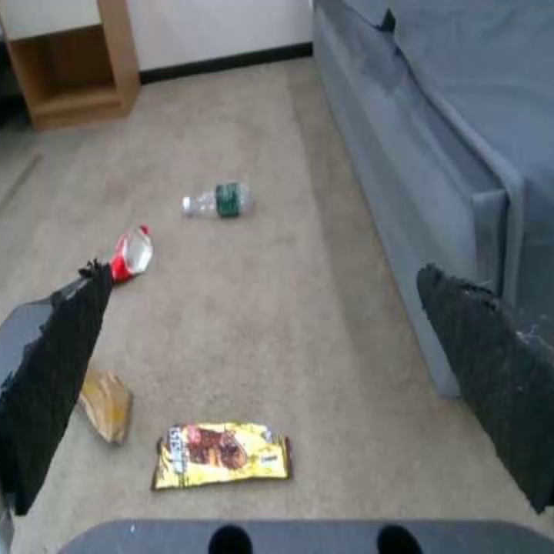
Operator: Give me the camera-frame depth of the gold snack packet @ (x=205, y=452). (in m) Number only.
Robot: 0.559
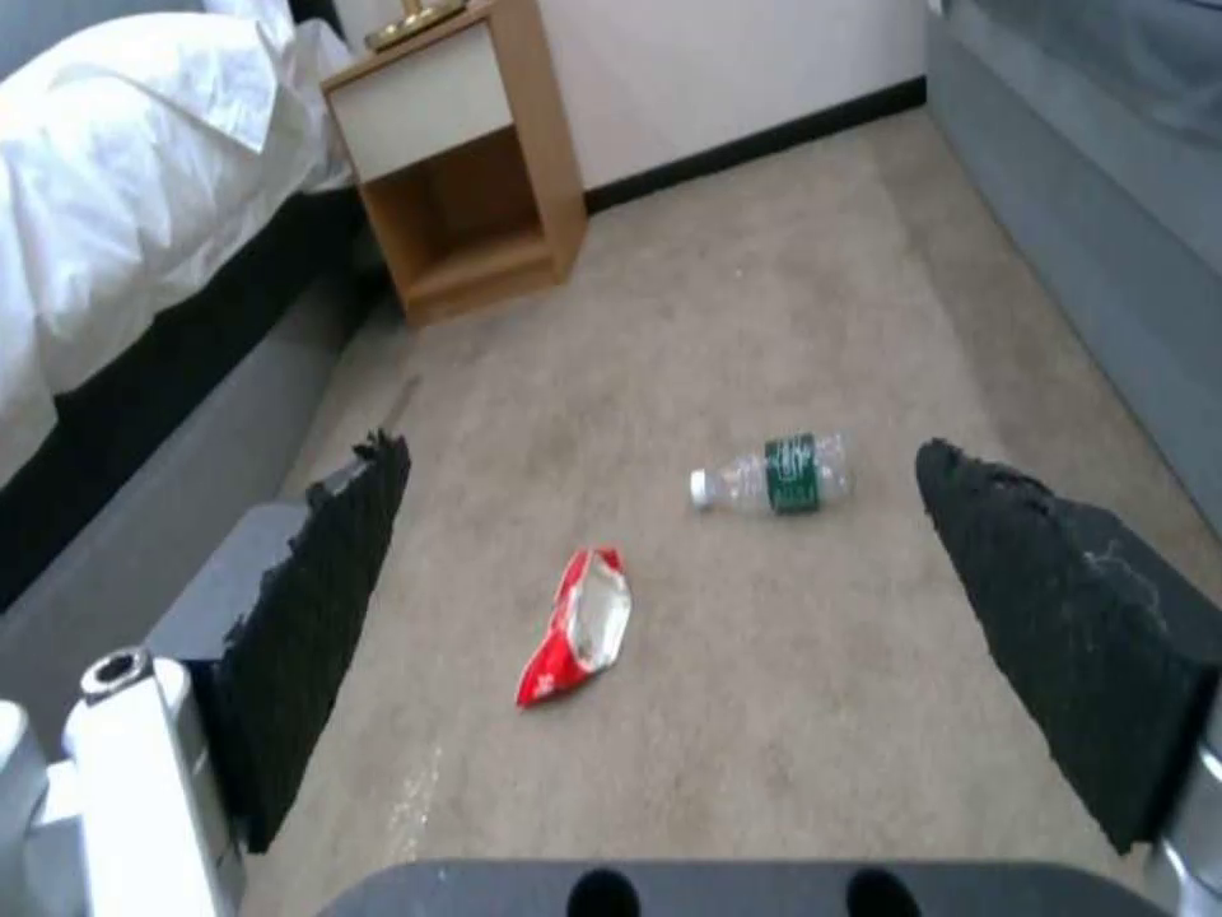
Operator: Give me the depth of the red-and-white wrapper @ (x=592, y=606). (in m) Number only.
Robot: 0.662
